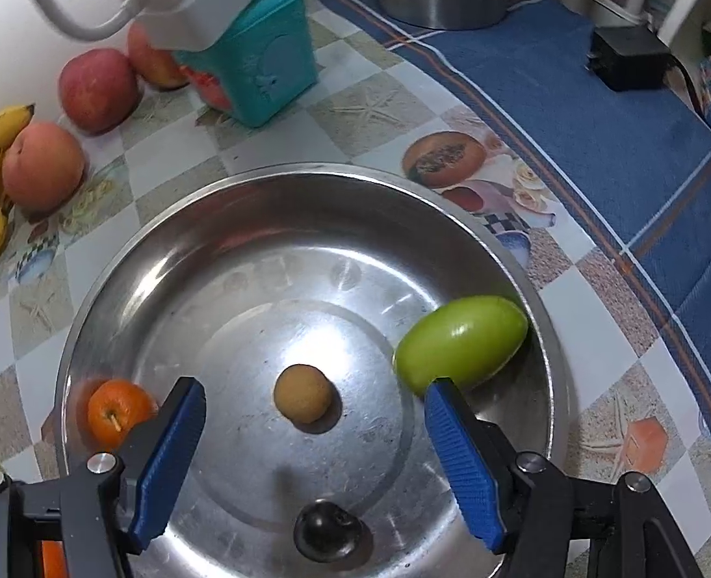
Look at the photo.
<question>Work out how far the small brown fruit seen at (303,393) is from the camera's viewpoint. Report lengths in centimeters. Digits only.</question>
<answer>15.6</answer>
<question>Work out how far the green fruit seen at (459,345) is from the camera's viewpoint. Report lengths in centimeters. Digits only.</question>
<answer>14.4</answer>
<question>Work out how far the surface at (198,276) is from the camera's viewpoint. Report lengths in centimeters. Digits only.</question>
<answer>19.9</answer>
<question>Work out how far the surface at (300,367) is from the camera's viewpoint. Report lengths in centimeters. Digits only.</question>
<answer>16.2</answer>
<question>Work out how far the surface at (471,325) is from the camera's viewpoint. Report lengths in centimeters. Digits only.</question>
<answer>14.4</answer>
